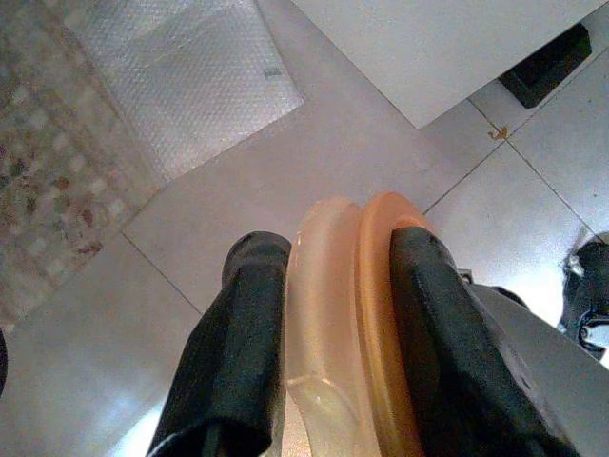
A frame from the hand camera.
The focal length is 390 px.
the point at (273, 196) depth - 0.63 m
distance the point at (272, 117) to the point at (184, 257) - 0.27 m
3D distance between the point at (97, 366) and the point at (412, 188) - 0.62 m
